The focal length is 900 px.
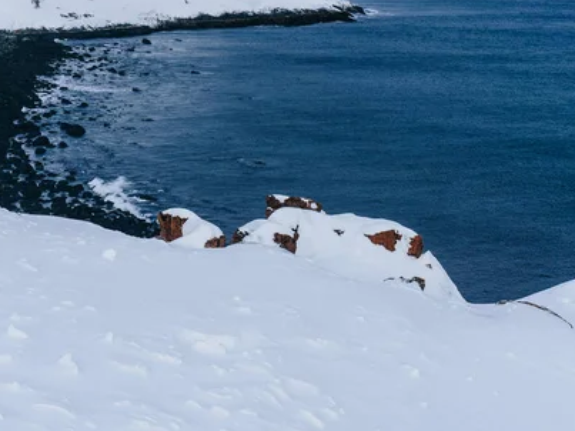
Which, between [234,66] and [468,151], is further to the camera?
[234,66]

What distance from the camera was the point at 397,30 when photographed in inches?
3069

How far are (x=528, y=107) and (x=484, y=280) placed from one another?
25.4 metres

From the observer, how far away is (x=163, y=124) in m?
43.0

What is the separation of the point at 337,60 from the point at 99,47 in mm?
16555

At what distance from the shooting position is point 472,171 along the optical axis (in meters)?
38.1

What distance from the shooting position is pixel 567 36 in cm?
7615

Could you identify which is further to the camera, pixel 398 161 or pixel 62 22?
pixel 62 22

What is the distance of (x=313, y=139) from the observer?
4247 cm

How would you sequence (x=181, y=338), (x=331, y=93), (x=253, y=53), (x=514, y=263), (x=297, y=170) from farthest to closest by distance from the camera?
(x=253, y=53), (x=331, y=93), (x=297, y=170), (x=514, y=263), (x=181, y=338)

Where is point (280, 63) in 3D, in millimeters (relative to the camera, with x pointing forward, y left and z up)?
(61913, 494, 10359)

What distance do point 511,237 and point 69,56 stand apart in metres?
35.5

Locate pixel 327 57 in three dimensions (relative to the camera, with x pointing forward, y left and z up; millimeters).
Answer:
(64889, -2837, 11236)

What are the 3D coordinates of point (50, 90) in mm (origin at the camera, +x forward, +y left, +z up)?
(47312, 12477, 6584)

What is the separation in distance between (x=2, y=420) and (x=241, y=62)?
175 ft

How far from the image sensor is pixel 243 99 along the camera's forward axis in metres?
50.4

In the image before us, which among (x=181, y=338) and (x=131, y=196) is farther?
(x=131, y=196)

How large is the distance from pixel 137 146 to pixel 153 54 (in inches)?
928

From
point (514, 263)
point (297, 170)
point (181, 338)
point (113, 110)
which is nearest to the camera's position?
point (181, 338)

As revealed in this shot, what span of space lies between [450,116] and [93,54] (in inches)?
961

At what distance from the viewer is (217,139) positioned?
41373 millimetres

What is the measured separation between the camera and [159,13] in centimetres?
7260

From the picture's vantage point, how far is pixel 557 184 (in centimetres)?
3678
